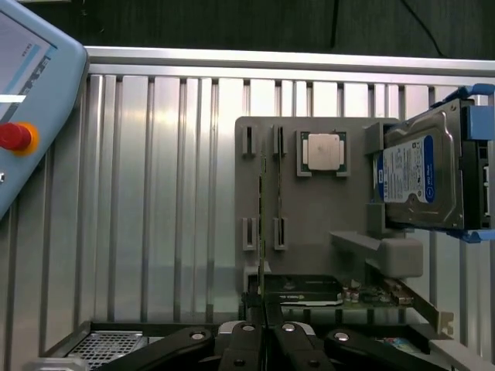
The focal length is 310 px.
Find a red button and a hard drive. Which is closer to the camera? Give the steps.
Red button: pixel (16, 138), depth ≈ 31.3 cm
Hard drive: pixel (428, 168), depth ≈ 26.4 cm
Comparison: 26.4 < 31.3
Closer: hard drive
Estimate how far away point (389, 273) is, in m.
0.234
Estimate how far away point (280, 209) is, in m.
0.358
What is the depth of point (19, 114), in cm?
33.4
